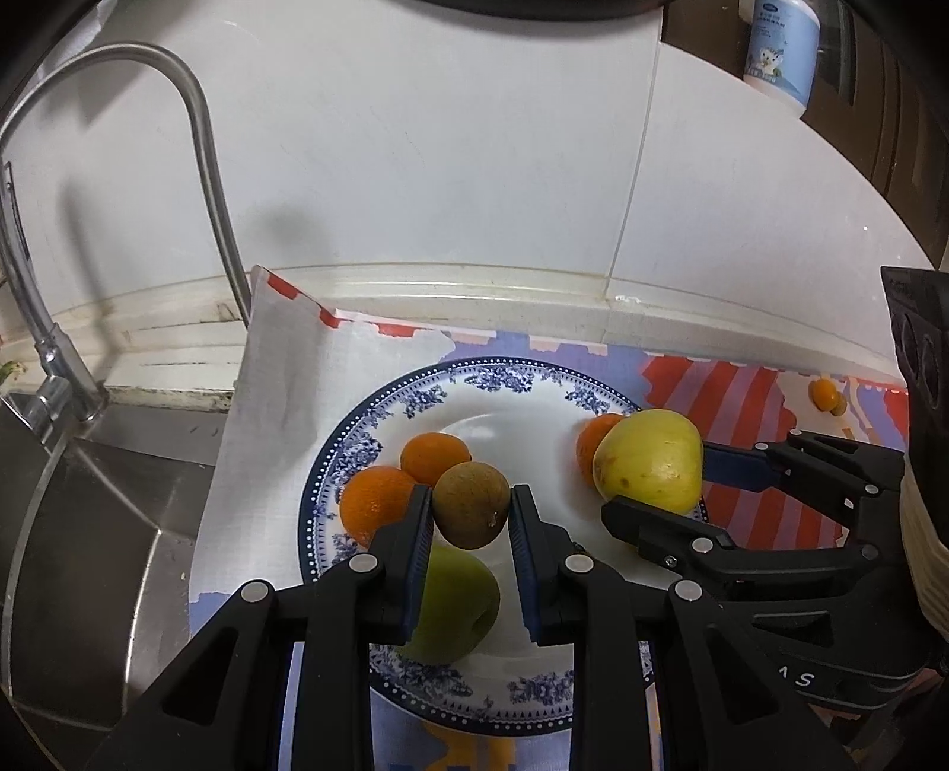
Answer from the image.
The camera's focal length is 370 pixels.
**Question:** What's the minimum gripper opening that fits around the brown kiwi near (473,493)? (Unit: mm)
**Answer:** My estimate is 23 mm.

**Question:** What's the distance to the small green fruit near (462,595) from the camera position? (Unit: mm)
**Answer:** Roughly 116 mm.

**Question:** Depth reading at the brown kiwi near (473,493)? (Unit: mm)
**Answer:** 105 mm from the camera.

